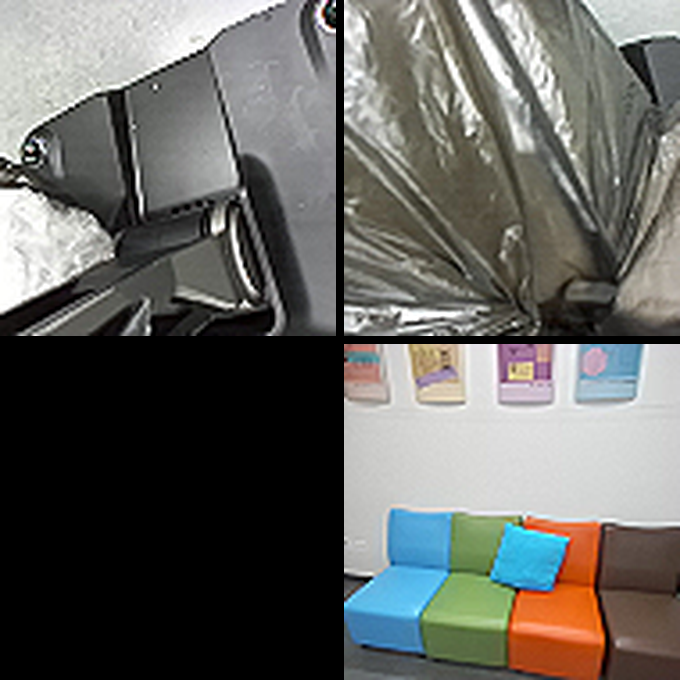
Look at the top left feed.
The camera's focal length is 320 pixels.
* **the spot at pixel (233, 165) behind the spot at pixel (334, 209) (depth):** 0.103 m
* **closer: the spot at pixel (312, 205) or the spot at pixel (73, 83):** The spot at pixel (312, 205)
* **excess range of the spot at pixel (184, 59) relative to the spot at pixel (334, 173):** 0.193 m
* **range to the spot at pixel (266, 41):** 0.416 m
